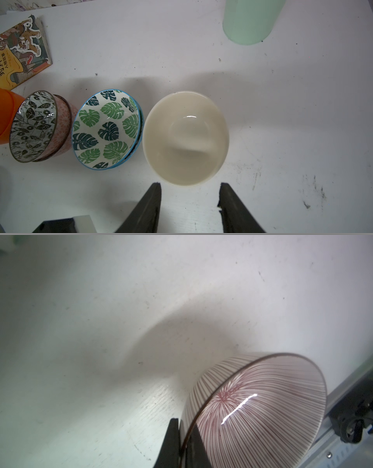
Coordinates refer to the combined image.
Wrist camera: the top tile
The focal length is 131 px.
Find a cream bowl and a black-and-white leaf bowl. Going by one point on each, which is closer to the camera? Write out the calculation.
Cream bowl: at (185, 139), depth ≈ 22.0 cm
Black-and-white leaf bowl: at (31, 127), depth ≈ 25.9 cm
Depths: 22.0 < 25.9
Closer: cream bowl
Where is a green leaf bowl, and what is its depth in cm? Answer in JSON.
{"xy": [105, 129], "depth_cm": 25.6}
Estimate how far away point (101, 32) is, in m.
0.349
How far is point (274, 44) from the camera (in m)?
0.271
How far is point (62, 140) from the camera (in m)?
0.226
